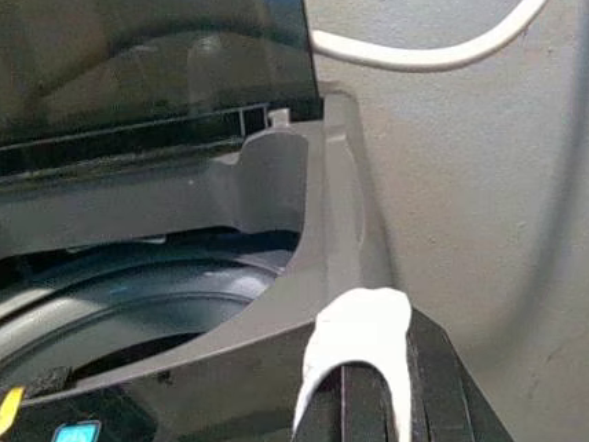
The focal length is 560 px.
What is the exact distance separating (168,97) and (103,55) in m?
0.062

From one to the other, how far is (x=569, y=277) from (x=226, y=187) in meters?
0.461

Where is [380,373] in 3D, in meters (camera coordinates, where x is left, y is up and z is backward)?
(-0.013, -0.022, -0.080)

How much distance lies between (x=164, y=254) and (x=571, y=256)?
487 mm

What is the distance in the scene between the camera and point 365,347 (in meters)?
0.084

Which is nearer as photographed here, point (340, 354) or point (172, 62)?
point (340, 354)

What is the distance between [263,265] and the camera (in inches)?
20.57

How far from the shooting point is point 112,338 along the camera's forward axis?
0.601 m

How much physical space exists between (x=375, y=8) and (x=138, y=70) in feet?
0.832

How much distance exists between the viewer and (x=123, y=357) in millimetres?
608

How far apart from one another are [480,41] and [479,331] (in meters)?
0.407

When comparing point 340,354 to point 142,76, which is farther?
point 142,76

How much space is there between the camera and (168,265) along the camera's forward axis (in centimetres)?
56.8

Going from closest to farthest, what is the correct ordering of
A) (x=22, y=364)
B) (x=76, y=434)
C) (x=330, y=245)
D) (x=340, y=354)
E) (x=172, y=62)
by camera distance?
(x=340, y=354) → (x=76, y=434) → (x=330, y=245) → (x=172, y=62) → (x=22, y=364)

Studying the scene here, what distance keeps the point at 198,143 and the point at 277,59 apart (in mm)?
98

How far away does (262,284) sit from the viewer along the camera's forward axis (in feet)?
1.735

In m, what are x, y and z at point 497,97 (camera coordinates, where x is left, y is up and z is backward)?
(-0.222, 0.136, -0.608)

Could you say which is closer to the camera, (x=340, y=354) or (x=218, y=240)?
(x=340, y=354)

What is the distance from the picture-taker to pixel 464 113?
618 millimetres

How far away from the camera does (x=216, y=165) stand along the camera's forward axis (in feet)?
1.579

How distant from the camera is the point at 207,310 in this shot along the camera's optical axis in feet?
1.881

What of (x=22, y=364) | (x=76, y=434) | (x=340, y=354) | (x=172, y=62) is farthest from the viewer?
(x=22, y=364)

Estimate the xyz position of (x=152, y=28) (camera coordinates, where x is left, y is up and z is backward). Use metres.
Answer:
(0.119, 0.160, -0.478)
